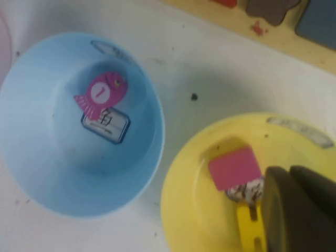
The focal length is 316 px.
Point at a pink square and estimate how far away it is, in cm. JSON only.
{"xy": [235, 167], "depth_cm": 22.9}
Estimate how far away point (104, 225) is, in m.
0.271
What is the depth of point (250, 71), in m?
0.227
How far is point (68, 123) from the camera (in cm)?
26.0
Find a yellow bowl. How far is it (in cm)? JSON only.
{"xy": [189, 210], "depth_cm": 24.0}
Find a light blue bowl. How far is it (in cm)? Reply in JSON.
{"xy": [79, 126], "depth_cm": 25.9}
